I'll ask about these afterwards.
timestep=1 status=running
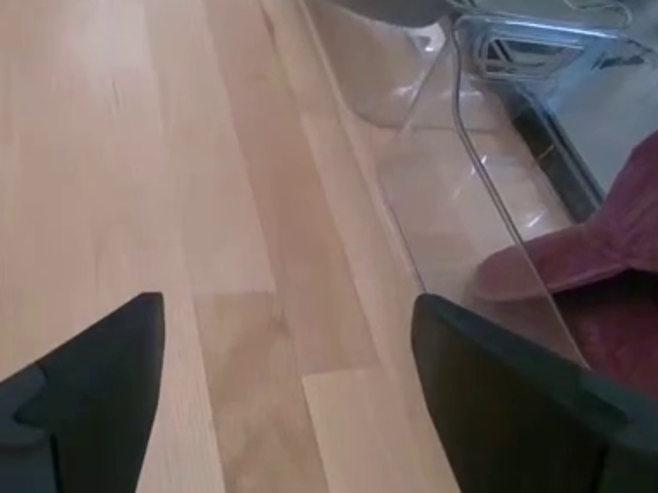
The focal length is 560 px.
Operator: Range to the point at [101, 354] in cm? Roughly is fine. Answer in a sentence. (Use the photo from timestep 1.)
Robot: The point at [101, 354] sits about 7 cm away.
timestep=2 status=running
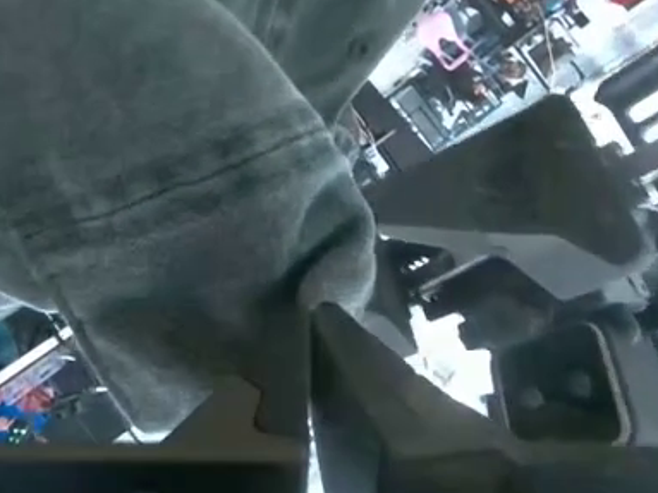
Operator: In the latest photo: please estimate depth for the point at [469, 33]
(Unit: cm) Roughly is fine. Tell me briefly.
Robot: 426 cm from the camera.
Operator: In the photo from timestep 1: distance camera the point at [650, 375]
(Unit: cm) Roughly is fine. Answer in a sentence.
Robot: It's roughly 22 cm from the lens.
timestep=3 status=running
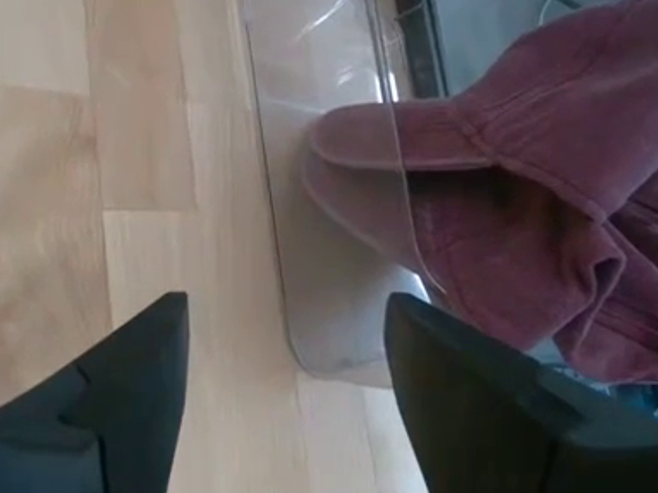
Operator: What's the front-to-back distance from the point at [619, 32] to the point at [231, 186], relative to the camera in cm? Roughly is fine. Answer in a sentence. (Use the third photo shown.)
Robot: I'd say 8 cm.
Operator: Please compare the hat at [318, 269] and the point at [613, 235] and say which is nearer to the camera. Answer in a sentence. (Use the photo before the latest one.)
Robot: It looks like the hat at [318, 269] is nearer.
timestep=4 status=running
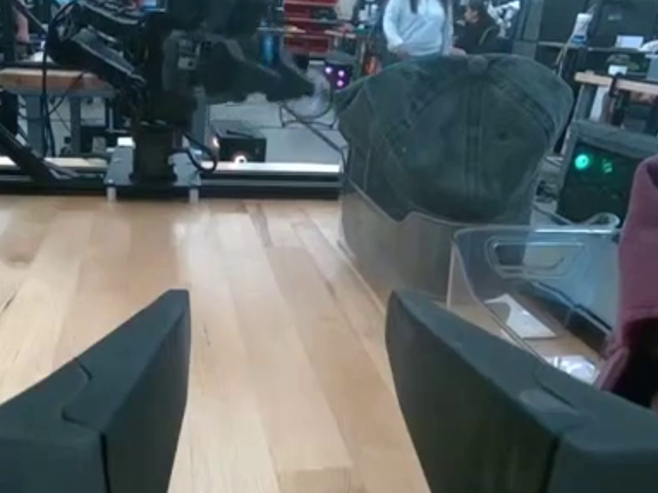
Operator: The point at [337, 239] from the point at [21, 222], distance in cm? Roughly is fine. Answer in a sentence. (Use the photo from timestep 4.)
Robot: My estimate is 36 cm.
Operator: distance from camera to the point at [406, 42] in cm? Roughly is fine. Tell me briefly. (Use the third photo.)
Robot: Roughly 41 cm from the viewpoint.
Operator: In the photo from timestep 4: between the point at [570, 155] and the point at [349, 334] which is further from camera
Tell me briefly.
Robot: Probably the point at [570, 155].
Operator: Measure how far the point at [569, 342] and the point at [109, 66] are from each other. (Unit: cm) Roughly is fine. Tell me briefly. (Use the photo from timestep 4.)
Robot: About 61 cm, straight-line.
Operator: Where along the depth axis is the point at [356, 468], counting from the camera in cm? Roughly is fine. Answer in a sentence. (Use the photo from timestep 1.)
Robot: I'd say 28 cm.
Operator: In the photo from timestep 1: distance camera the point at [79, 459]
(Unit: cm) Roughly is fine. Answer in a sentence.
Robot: I'd say 6 cm.
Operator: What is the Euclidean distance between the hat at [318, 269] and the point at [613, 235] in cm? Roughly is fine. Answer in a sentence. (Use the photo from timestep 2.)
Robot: The distance is about 10 cm.
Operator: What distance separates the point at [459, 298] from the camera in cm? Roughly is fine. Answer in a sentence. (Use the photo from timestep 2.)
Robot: That's 23 cm.
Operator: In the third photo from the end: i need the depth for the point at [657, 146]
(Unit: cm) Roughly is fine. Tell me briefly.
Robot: 17 cm, roughly.
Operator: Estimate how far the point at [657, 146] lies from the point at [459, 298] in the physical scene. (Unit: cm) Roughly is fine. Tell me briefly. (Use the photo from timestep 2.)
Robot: 8 cm
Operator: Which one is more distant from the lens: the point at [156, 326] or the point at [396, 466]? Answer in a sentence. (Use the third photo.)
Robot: The point at [396, 466] is more distant.
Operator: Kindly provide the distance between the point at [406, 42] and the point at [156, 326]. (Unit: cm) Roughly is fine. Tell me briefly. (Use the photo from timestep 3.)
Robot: Close to 37 cm.
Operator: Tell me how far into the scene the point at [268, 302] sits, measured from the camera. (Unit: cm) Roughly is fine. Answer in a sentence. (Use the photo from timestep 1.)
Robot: The camera is 30 cm from the point at [268, 302].
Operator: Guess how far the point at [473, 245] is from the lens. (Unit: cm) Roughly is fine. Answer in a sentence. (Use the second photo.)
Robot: That's 17 cm.
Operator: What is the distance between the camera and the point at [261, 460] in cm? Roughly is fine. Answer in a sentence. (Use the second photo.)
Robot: It's roughly 3 cm from the lens.
